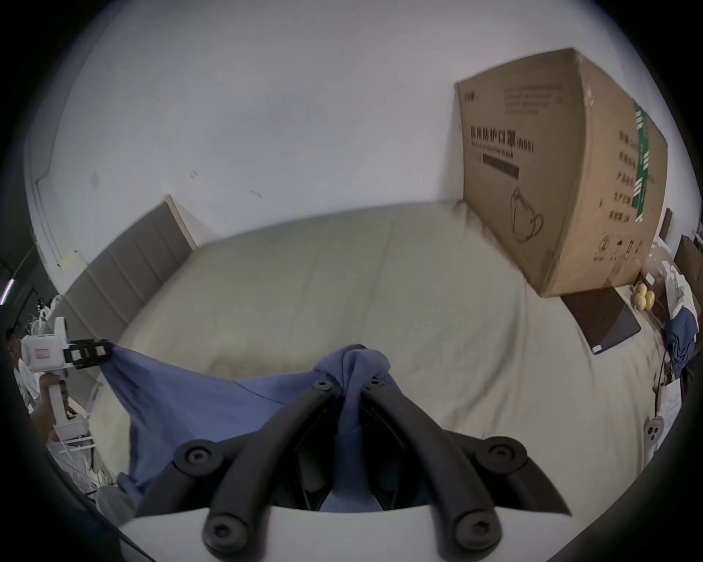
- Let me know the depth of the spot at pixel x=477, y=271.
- 42.8 centimetres.
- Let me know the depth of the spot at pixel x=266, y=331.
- 41.6 centimetres.
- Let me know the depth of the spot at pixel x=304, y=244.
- 68.7 centimetres.
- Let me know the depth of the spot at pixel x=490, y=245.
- 49.5 centimetres.
